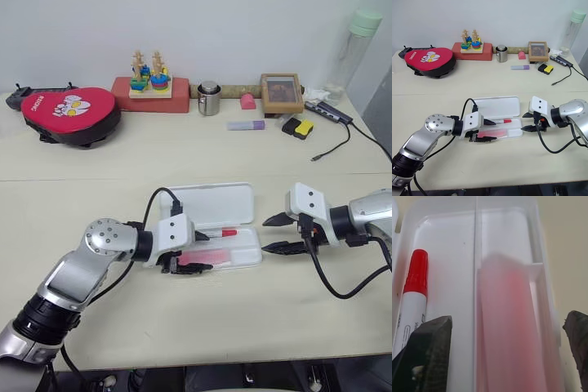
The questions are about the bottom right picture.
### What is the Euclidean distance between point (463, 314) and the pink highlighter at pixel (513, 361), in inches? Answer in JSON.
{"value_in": 1.6}

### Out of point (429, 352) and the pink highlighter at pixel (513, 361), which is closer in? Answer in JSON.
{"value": "point (429, 352)"}

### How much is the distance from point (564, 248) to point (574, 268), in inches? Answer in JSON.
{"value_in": 0.6}

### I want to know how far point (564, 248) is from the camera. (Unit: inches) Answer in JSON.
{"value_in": 6.1}

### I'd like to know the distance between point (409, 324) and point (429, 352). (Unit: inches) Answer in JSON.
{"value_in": 2.5}

